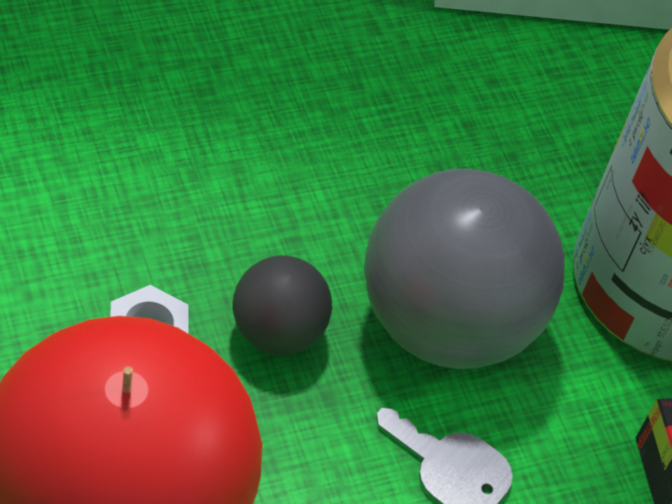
(1) Along the viewing direction, how far away is the point at x=11, y=355?
a: 23.2 inches b: 61.5 inches c: 100.1 inches d: 37.8 inches
Solution: a
(2) Along the viewing direction, how far away is the point at x=201, y=360?
a: 14.4 inches b: 20.3 inches
Solution: b
(3) Along the viewing direction, how far away is the key at x=451, y=463?
a: 23.0 inches b: 37.5 inches
Solution: a
(4) Along the viewing direction, how far away is the ball at x=464, y=268?
a: 22.1 inches b: 40.6 inches c: 12.0 inches d: 6.5 inches
Solution: a
(5) Along the viewing direction, how far away is the point at x=42, y=390?
a: 19.7 inches b: 3.1 inches c: 10.7 inches d: 5.8 inches
Solution: a
(6) Along the viewing direction, how far away is the point at x=292, y=330?
a: 42.8 inches b: 12.2 inches c: 6.5 inches d: 22.9 inches
Solution: d
(7) How far is the point at x=664, y=266 from where the picture was taken?
a: 11.3 inches b: 23.0 inches
Solution: b
